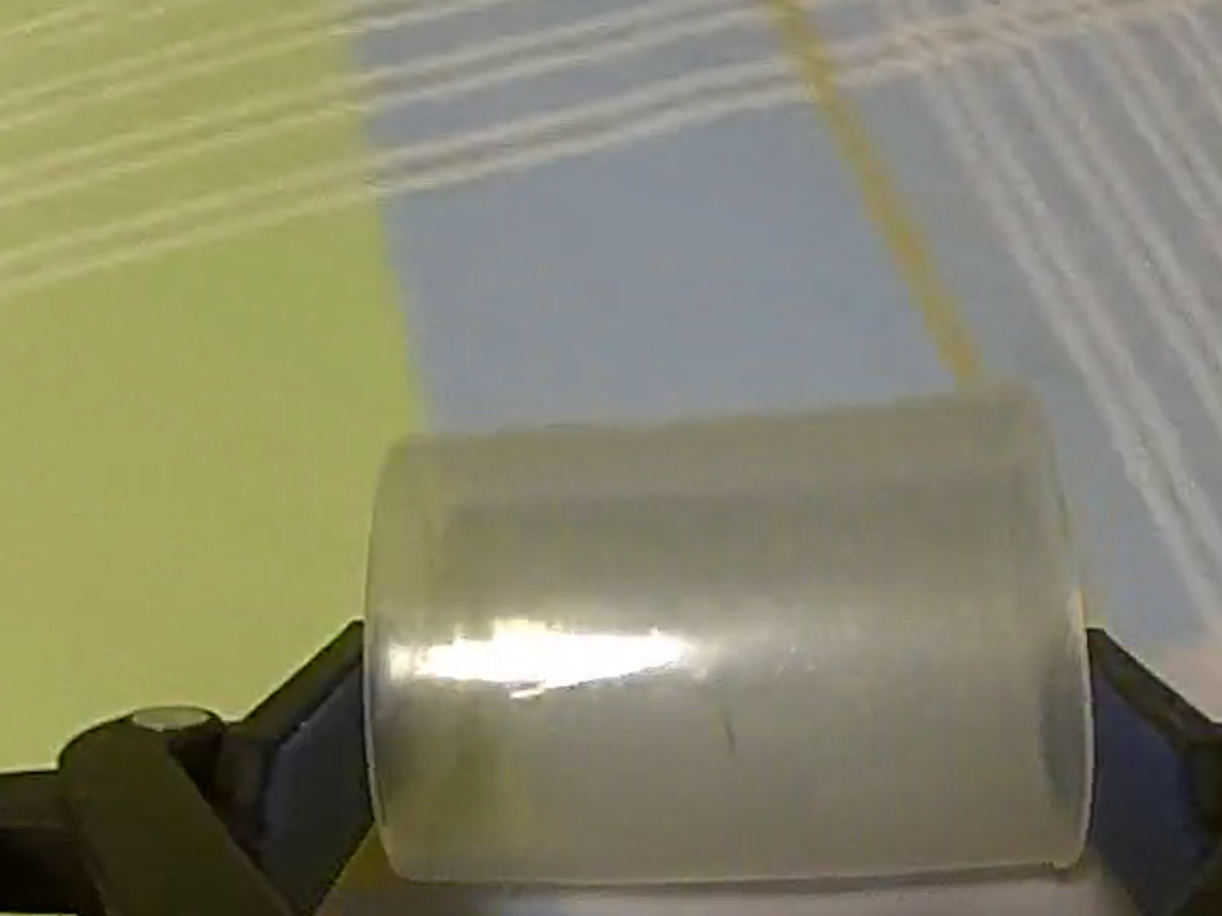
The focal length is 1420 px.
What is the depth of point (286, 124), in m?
0.216
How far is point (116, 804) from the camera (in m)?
0.087
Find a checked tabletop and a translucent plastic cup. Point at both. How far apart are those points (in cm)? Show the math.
Checked tabletop: pixel (21, 466), depth ≈ 18.2 cm
Translucent plastic cup: pixel (725, 656), depth ≈ 13.4 cm
Gap in the image plane ≈ 10.0 cm
Depth gap = 18.2 - 13.4 = 4.8 cm
Total distance = √(gap in the image plane² + depth gap²) = √(10.0² + 4.8²) = 11.1 cm
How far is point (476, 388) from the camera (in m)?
0.191
